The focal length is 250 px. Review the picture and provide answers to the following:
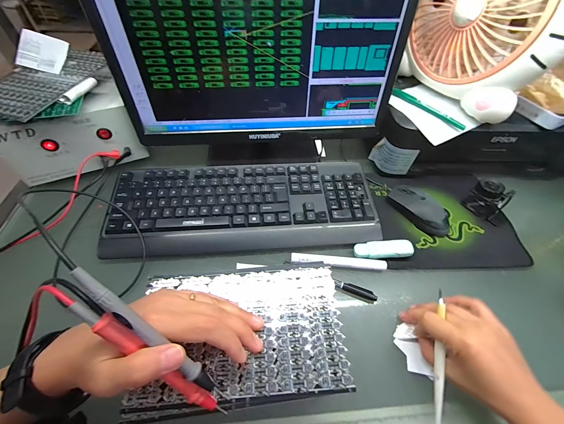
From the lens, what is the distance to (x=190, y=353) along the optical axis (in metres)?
0.230

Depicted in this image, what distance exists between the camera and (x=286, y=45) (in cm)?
37.0

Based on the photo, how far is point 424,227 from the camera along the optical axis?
437 mm

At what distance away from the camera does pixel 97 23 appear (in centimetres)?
33.2

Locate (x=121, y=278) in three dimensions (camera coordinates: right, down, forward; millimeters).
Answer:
(-235, 97, 371)

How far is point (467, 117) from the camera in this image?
1.395ft

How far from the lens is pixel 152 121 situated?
435 millimetres

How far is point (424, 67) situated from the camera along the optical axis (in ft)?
1.478

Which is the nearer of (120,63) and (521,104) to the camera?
(120,63)

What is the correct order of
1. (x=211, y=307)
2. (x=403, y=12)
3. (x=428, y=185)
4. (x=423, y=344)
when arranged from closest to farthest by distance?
1. (x=211, y=307)
2. (x=423, y=344)
3. (x=403, y=12)
4. (x=428, y=185)

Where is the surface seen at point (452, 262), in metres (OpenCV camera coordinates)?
(0.272, 0.081, 0.405)

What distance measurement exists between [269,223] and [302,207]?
62 mm

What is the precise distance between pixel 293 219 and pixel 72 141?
40.1 cm

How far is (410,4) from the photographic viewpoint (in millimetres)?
353

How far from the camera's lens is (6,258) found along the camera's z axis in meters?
0.378

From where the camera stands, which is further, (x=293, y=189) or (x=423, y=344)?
(x=293, y=189)

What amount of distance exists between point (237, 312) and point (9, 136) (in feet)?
1.496

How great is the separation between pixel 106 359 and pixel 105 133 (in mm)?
406

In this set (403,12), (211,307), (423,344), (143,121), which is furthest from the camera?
(143,121)

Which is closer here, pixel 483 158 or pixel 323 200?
pixel 323 200

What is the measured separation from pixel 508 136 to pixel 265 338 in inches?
20.40

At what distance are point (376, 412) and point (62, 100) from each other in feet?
1.954

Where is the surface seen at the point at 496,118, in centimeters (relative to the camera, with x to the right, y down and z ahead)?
(33.6, -14.7, 39.8)
